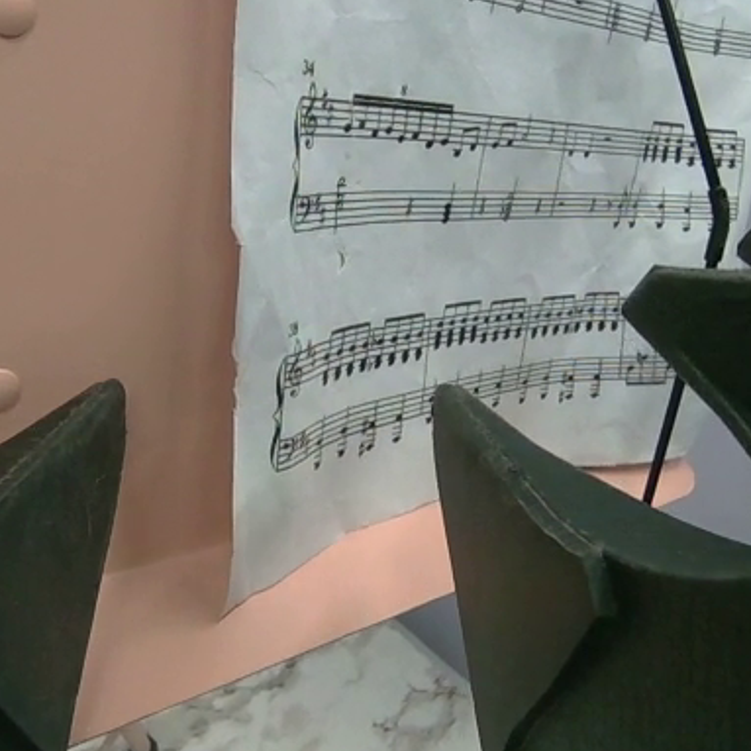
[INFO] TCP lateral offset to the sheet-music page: Right: 44 mm
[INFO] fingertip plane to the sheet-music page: 67 mm
